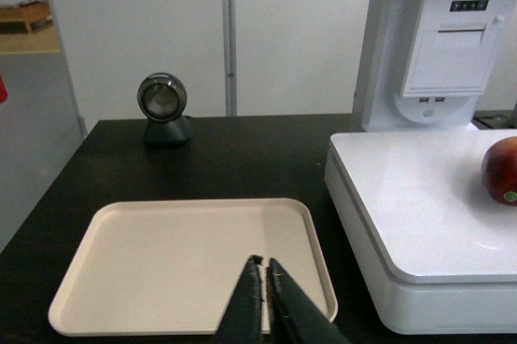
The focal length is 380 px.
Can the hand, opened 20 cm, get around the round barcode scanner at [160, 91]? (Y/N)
Y
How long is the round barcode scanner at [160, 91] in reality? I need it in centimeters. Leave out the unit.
13.1
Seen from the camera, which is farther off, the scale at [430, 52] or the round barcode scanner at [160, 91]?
round barcode scanner
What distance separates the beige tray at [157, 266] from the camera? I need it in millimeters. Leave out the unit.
457
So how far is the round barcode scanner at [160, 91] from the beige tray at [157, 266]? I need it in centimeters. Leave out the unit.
34.8
